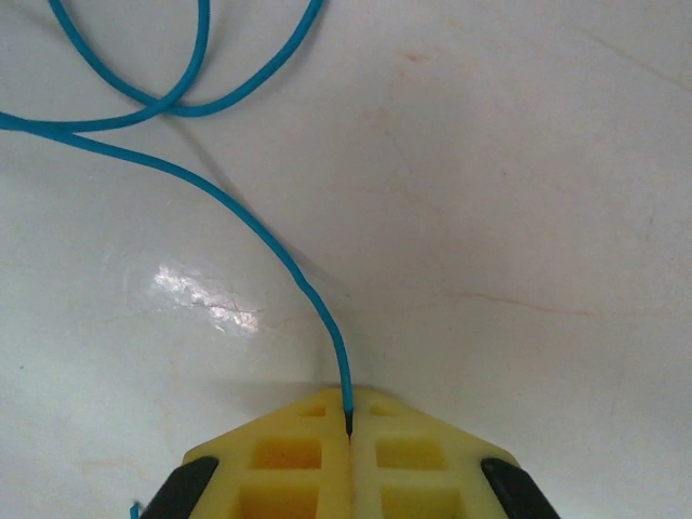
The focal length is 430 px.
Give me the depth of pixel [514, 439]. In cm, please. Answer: Roughly 9.2 cm.
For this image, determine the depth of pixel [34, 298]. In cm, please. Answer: Roughly 9.1 cm.
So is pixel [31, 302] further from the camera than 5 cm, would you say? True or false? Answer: True.
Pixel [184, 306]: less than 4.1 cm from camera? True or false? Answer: False.
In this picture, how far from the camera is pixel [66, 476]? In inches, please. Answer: Roughly 4.1 in.
